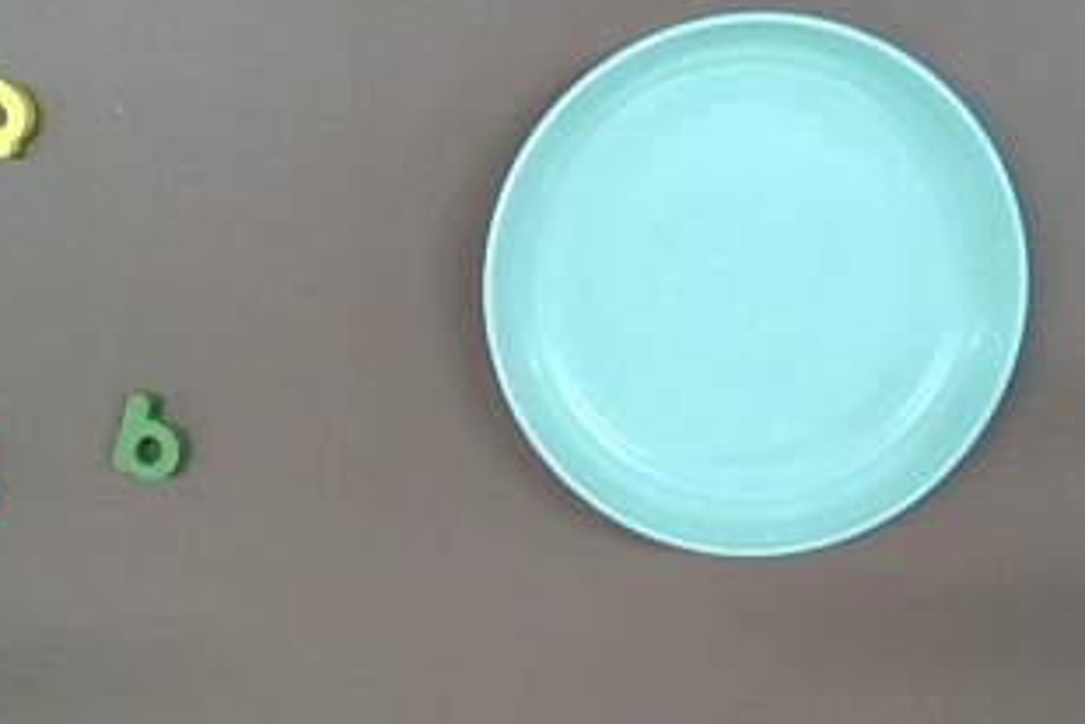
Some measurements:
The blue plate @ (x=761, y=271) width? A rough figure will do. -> Around 20 cm, I'd say.
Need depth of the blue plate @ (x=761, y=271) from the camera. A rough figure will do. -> Approximately 51 cm.
